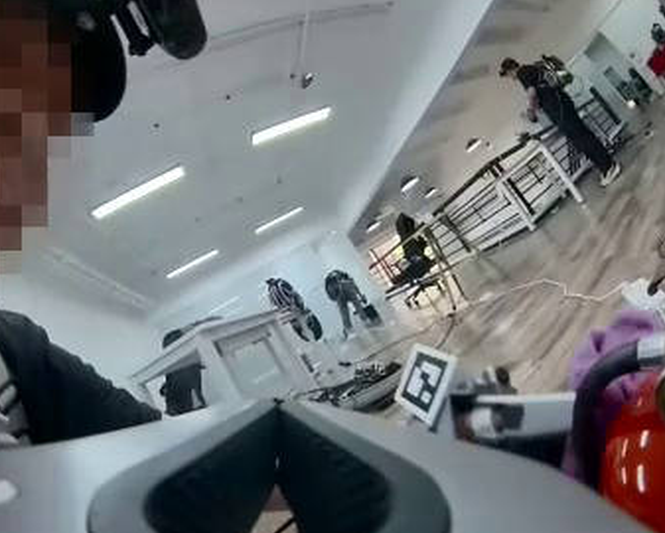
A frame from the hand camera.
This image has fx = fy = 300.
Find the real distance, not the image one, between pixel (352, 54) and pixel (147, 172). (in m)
It comes to 3.42m.
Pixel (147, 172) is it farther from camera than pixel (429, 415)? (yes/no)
yes
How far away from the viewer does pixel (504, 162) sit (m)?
Pixel (504, 162) sits about 3.77m away.
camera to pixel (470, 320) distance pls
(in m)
Close to 1.86m.
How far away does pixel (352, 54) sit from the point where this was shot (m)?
Approximately 3.80m.
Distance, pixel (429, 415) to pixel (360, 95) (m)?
I get 5.36m.
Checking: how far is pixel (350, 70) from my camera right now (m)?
About 4.07m from the camera.
